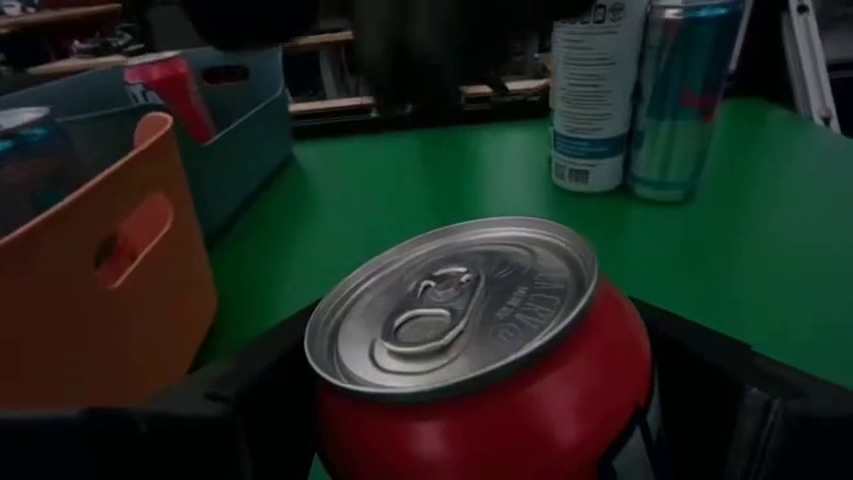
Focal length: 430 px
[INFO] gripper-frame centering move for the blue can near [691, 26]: Right: 14.6cm, then up: 9.1cm.
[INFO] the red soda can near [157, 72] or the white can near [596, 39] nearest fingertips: The white can.
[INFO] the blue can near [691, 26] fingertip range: 25.6cm.
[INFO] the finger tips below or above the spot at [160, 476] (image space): Above.
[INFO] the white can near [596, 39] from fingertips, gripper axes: Right: 9.8cm, then up: 8.5cm, then forward: 21.1cm.
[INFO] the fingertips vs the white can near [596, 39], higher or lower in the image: Lower.
